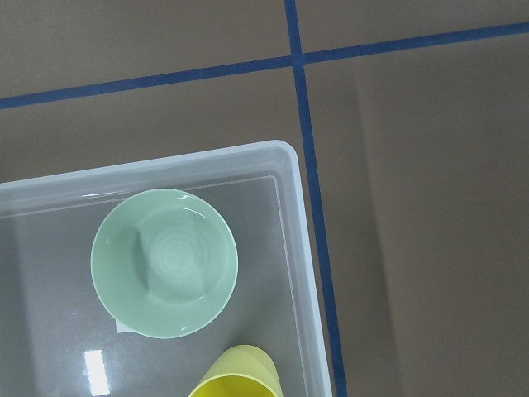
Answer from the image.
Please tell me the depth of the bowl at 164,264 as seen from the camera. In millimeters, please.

around 347 mm

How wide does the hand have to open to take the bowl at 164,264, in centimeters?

around 12.0 cm

